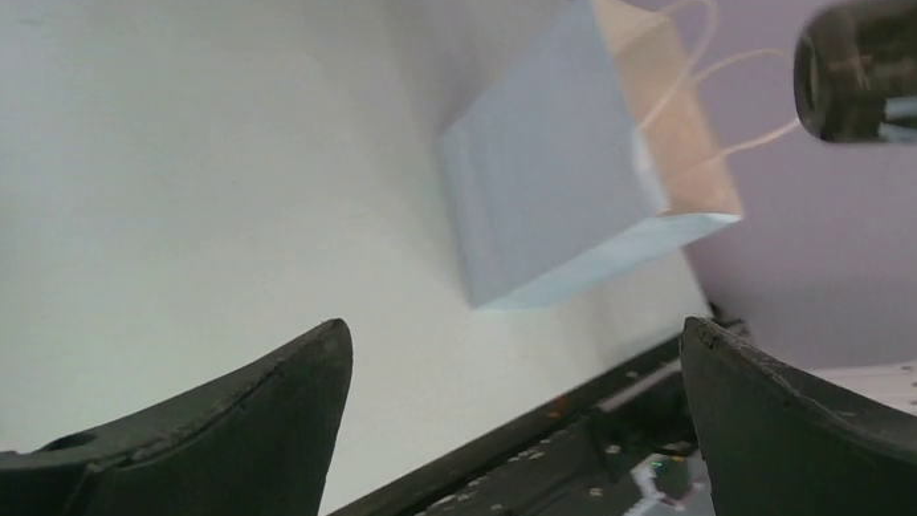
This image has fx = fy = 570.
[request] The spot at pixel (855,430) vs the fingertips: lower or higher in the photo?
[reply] lower
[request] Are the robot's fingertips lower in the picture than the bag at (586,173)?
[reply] yes
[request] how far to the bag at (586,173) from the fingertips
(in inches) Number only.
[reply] 13.7
